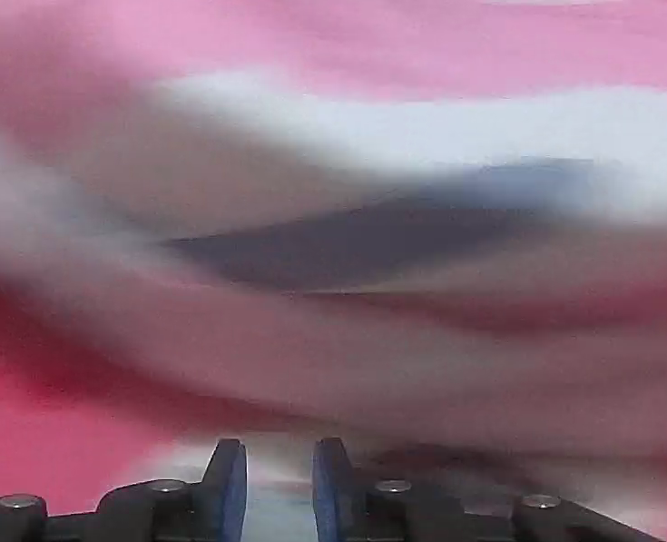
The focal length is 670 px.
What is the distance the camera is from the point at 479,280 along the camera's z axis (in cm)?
26.3

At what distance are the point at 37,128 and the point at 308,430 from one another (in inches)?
8.00

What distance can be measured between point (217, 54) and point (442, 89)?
0.296 ft

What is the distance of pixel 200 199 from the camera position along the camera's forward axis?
0.275 meters

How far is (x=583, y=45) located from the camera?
281 millimetres

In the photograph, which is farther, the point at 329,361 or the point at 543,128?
the point at 329,361

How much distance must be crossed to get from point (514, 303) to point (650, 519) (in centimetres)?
12.9

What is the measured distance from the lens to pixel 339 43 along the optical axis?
29.7 cm

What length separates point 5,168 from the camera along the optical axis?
31.8 cm

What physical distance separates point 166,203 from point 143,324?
0.221 ft

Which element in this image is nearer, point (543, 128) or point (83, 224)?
point (543, 128)

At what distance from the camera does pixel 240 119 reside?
24.5 cm

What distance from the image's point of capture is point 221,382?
0.328m

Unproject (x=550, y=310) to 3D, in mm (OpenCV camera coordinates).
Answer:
(91, 16, 273)

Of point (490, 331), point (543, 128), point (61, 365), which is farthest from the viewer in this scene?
point (61, 365)

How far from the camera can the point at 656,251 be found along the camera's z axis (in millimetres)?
239

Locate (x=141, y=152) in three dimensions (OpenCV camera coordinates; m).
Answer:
(-0.080, -0.050, 0.274)

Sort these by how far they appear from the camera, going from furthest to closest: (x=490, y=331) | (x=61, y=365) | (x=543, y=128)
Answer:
1. (x=61, y=365)
2. (x=490, y=331)
3. (x=543, y=128)

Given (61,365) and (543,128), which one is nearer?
(543,128)

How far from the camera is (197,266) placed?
0.294m

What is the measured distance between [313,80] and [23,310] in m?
0.292

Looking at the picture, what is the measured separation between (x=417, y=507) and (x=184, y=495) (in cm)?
3.4

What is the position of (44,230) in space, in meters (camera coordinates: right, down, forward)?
(-0.141, -0.021, 0.308)
